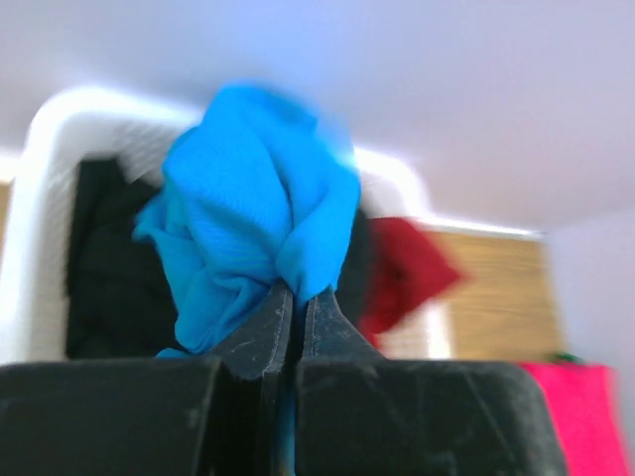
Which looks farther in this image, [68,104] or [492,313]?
[492,313]

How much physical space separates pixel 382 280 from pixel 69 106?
30.7 cm

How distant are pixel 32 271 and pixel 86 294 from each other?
0.173 ft

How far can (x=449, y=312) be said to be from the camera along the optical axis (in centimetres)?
58.7

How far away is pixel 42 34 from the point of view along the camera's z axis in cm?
22.4

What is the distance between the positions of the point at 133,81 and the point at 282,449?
0.28 meters

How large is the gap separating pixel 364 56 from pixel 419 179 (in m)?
0.23

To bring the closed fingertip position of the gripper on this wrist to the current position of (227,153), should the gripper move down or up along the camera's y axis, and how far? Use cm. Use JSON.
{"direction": "up", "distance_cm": 5.0}

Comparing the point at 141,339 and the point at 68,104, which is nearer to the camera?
the point at 68,104

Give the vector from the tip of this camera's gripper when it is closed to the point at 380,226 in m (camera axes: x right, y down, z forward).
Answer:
(0.071, -0.035, 0.272)

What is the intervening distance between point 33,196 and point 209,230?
192 mm

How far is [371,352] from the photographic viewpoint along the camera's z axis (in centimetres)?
7.7

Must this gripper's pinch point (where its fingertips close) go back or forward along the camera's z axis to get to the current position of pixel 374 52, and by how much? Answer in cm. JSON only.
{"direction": "forward", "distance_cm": 11.3}

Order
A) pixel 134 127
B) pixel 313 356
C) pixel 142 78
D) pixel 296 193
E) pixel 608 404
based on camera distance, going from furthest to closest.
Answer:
pixel 608 404 → pixel 134 127 → pixel 142 78 → pixel 296 193 → pixel 313 356

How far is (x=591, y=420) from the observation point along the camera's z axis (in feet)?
1.91

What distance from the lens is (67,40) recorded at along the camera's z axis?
0.754 feet

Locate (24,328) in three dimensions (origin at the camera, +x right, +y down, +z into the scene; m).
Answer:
(-0.188, 0.054, 0.243)

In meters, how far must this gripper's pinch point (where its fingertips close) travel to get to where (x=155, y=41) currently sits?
0.19

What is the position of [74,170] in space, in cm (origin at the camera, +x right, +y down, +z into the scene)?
(-19.6, -5.9, 30.7)

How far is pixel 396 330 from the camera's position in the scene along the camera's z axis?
0.41m

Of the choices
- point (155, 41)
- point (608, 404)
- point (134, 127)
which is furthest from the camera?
point (608, 404)

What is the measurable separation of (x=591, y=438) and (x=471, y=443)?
72.6cm

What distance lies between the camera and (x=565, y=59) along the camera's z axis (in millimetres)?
286

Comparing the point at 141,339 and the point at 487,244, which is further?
the point at 487,244

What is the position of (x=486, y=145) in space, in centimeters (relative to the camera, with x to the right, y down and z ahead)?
(17.4, -10.3, 40.4)

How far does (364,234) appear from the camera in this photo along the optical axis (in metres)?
0.40

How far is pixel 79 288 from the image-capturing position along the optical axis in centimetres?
30.1
